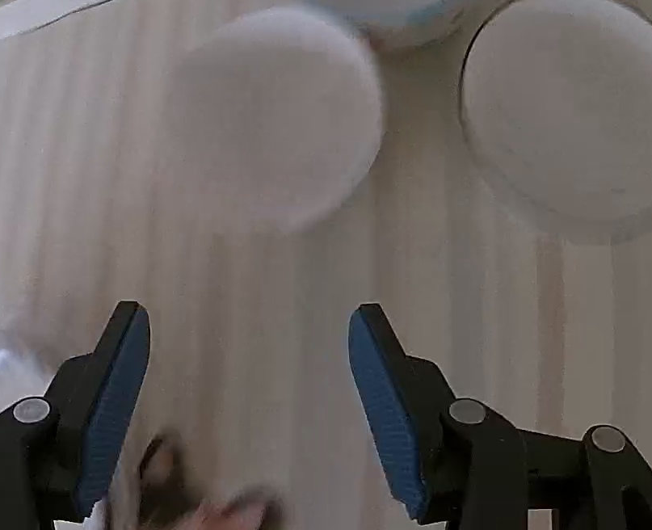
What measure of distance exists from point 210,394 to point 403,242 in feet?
0.450

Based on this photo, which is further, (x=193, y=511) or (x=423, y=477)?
(x=193, y=511)

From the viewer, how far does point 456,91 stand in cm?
26.2

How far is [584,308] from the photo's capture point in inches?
9.10

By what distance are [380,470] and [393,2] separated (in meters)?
0.242

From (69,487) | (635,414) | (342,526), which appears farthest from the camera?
(342,526)

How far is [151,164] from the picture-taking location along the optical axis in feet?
1.018

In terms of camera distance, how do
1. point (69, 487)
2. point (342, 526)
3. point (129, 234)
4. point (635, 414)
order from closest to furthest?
point (69, 487)
point (635, 414)
point (342, 526)
point (129, 234)

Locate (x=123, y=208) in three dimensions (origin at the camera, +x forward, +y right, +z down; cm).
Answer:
(31.2, -13.4, -3.6)

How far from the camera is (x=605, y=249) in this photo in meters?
0.231

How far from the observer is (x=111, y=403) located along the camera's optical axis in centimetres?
8.3

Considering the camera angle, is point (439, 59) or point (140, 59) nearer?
point (439, 59)

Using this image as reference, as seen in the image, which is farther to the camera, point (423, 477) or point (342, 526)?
point (342, 526)

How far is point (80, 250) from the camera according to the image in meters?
0.317

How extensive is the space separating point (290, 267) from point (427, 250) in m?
0.075

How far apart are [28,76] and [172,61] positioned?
163 mm

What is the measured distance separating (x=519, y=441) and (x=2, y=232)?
399 mm

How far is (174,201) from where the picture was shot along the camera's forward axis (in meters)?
0.301

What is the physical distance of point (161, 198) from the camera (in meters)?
0.304

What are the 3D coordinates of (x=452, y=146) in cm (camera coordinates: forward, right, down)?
(26.0, 6.9, -6.1)

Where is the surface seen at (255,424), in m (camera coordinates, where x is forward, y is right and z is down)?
(0.269, -0.036, 0.090)

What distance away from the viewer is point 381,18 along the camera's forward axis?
0.216 m
